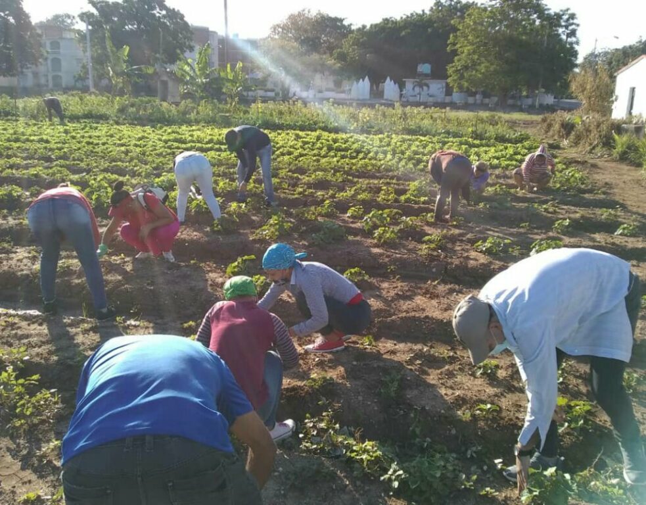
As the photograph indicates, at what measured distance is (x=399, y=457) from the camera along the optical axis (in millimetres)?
3664

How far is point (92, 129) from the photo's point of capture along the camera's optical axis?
18.6m

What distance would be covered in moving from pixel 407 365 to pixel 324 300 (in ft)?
3.29

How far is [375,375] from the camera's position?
432cm

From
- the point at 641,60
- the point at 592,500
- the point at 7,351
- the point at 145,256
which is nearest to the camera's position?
the point at 592,500

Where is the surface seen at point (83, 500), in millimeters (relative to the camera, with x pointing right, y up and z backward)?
(-810, -835, -1828)

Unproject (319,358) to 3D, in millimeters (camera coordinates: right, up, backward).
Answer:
(-28, -894, -4590)

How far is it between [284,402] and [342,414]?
45 cm

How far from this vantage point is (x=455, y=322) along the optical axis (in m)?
2.47

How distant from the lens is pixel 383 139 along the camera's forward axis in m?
17.0

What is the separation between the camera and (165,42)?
170 feet

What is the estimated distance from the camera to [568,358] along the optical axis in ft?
14.6

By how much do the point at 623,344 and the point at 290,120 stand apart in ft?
66.4

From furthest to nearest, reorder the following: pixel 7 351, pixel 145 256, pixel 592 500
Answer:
pixel 145 256 > pixel 7 351 > pixel 592 500

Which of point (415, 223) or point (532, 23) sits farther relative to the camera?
point (532, 23)

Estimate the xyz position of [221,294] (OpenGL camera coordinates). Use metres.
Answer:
(-1.10, -0.45, -5.83)

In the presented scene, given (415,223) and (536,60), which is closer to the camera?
(415,223)

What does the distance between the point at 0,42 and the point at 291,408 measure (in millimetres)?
56807

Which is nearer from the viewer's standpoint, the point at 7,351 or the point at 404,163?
the point at 7,351

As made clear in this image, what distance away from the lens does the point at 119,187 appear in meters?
5.56

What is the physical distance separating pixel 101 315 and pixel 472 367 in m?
3.50

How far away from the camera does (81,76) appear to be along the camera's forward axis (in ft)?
174

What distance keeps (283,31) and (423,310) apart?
206ft
